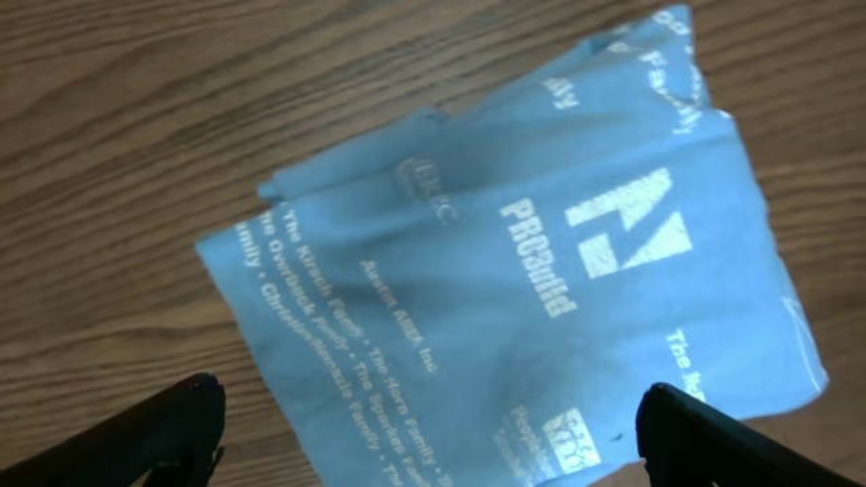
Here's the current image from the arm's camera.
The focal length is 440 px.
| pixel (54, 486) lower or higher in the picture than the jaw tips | lower |
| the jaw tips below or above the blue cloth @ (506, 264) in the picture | below |
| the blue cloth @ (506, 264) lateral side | right |
